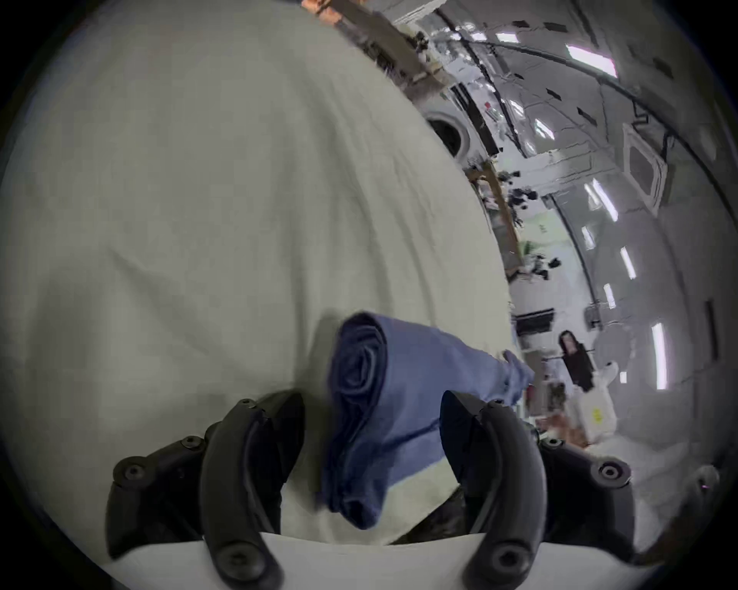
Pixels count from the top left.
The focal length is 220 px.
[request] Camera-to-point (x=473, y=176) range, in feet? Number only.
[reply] 4.5
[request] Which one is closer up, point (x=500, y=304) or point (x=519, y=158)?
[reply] point (x=500, y=304)
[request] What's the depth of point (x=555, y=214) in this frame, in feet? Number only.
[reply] 12.8
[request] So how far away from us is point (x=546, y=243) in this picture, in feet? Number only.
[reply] 12.7
